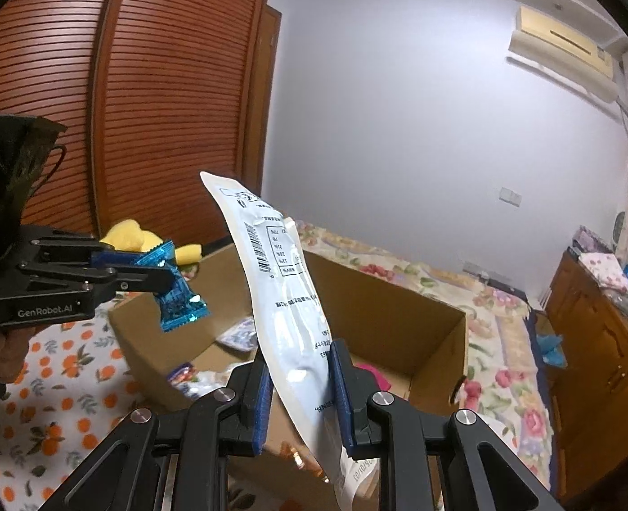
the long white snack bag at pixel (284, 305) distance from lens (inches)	4.3
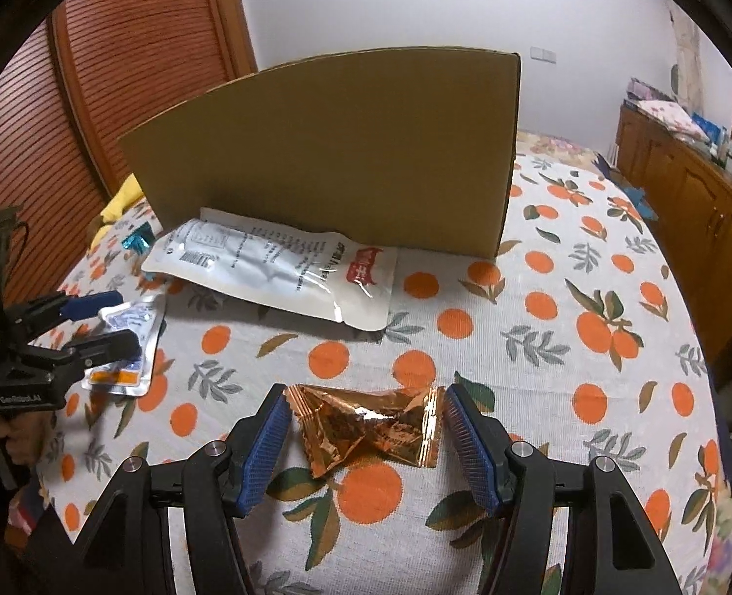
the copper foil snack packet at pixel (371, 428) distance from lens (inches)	4.2
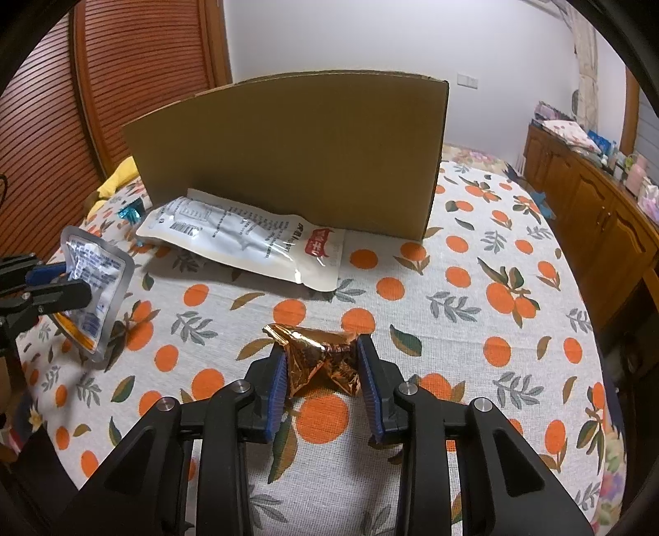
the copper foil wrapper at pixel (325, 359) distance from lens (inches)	4.2
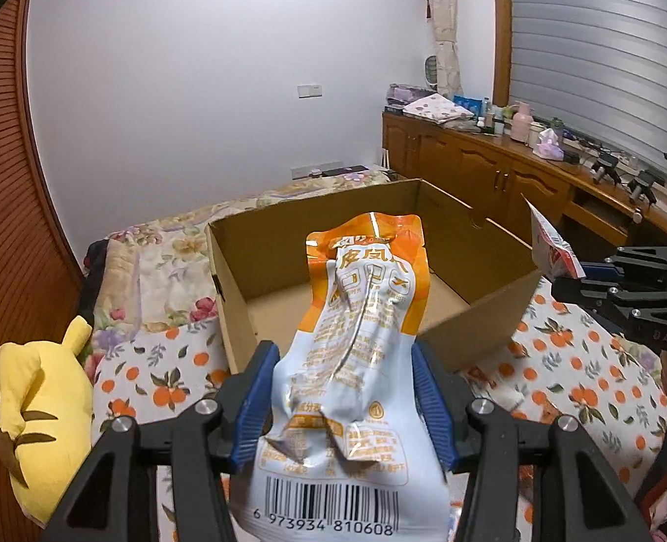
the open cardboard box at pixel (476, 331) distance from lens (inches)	9.6
